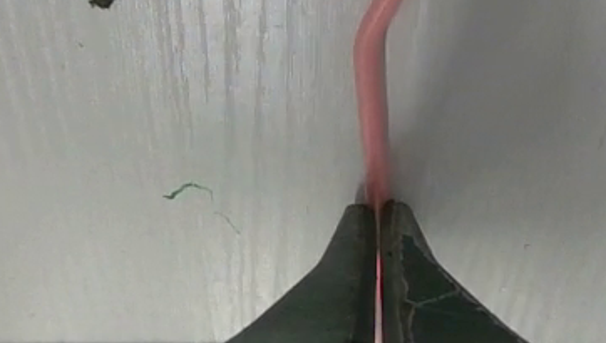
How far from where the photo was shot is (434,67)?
0.416 ft

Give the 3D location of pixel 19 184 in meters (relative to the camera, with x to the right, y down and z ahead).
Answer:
(-0.061, 0.003, 0.165)

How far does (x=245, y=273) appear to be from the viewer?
0.17 m

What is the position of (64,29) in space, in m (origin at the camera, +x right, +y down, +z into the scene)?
(-0.044, -0.027, 0.138)

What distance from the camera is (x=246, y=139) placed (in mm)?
145

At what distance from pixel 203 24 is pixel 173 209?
46 mm

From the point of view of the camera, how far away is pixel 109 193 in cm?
16.1

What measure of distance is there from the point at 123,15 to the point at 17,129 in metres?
0.04

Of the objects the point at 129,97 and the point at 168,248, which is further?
the point at 168,248

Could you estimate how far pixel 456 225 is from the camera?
14.7 cm

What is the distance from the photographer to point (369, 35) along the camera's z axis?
4.95 inches

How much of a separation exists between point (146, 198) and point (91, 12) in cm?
4.3

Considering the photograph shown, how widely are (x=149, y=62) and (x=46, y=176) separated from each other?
0.04m

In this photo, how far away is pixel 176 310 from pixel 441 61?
0.09 meters

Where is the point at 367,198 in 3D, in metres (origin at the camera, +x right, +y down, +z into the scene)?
(0.013, 0.005, 0.147)

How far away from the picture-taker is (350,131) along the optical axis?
139 millimetres

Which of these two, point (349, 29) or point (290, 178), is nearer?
point (349, 29)

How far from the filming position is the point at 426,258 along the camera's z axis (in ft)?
0.36

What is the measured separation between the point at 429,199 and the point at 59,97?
7.6cm

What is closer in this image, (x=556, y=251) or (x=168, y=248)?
(x=556, y=251)

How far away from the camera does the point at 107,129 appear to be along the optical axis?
0.15 metres
